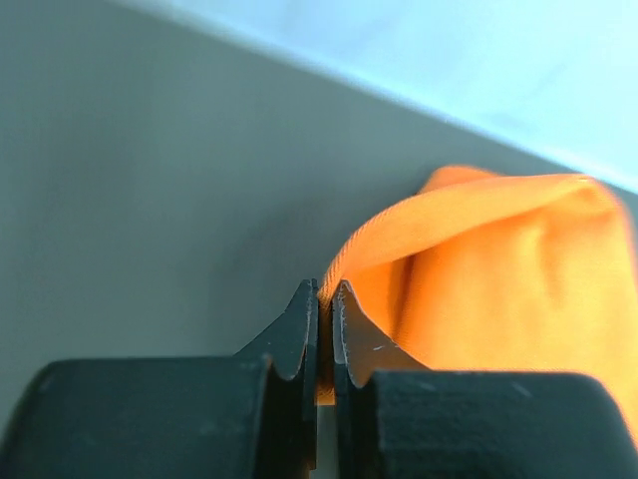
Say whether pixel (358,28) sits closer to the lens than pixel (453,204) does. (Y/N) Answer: N.
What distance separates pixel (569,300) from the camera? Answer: Depth: 18.6 cm.
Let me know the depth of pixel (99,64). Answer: Estimated at 18.8 cm.
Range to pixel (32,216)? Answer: The depth is 16.3 cm.
